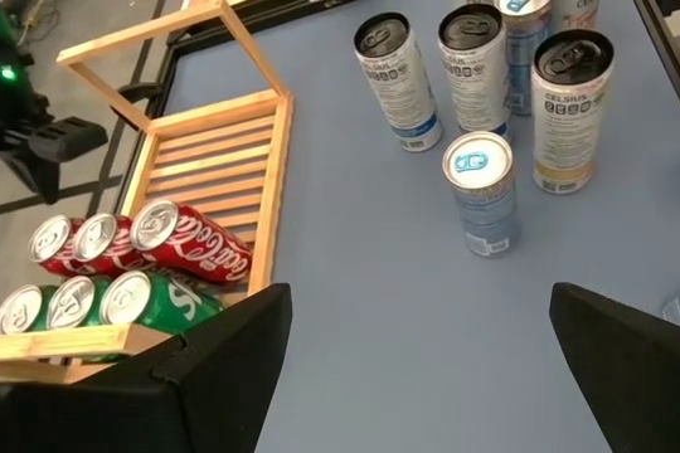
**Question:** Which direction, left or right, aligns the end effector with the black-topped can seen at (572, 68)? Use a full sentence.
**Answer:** To grasp the black-topped can seen at (572, 68), the jaws have to slide right.

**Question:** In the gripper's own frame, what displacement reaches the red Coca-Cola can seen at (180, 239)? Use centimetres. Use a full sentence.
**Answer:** In the gripper's frame, the offset from the fingertips to the red Coca-Cola can seen at (180, 239) is 20.4 centimetres to the left, 8.5 centimetres down and 26.1 centimetres forward.

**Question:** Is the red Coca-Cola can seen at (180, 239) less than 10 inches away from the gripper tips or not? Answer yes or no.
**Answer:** No.

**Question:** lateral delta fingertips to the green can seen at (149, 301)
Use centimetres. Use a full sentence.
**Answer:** The horizontal offset in the image from the tool tip to the green can seen at (149, 301) is 21.4 centimetres to the left.

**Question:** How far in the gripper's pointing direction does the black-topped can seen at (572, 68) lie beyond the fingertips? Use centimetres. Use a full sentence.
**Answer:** Measured along the approach axis, the fingertips are short of the black-topped can seen at (572, 68) by 22.3 centimetres.

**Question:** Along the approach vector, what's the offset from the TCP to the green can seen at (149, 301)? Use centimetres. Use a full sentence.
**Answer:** Along where the gripper points, the separation between its tips and the green can seen at (149, 301) is 21.0 centimetres.

